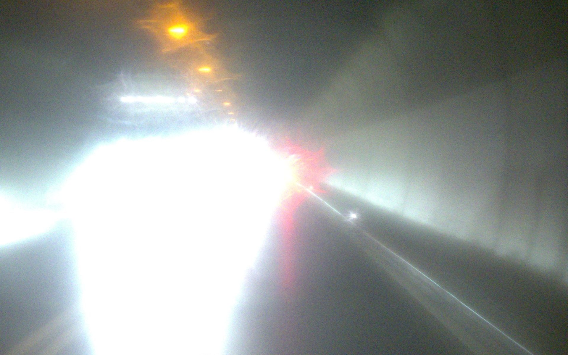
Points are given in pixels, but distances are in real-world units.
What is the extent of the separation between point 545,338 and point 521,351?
370 millimetres

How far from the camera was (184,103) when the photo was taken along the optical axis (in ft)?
113

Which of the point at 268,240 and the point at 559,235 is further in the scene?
the point at 268,240

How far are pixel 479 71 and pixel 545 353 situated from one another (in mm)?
9474

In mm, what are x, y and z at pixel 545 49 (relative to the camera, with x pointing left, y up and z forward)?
(-3083, 1442, 11874)

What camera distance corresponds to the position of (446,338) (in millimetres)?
8893

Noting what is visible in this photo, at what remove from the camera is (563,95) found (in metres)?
11.7

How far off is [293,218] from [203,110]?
5.79 meters

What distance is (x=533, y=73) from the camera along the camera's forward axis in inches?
517

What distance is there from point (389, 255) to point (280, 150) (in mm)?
15727

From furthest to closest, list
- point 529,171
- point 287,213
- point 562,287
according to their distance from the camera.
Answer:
point 287,213 → point 529,171 → point 562,287

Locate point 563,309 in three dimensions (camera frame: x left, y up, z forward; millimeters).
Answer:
(-2551, -1218, 9187)

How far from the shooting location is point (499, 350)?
792cm

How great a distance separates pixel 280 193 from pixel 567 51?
19.9 meters

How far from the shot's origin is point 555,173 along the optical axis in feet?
38.4

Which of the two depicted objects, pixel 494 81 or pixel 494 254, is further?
pixel 494 81

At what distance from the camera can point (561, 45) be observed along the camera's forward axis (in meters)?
11.7

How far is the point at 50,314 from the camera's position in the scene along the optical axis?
345 inches

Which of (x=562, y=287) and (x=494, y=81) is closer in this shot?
(x=562, y=287)

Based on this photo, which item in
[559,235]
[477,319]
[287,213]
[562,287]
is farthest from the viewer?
[287,213]

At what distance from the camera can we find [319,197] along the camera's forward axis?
3094cm

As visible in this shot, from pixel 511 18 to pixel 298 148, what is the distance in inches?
701

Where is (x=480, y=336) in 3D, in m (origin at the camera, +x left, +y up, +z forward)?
(-1.67, -1.36, 8.54)
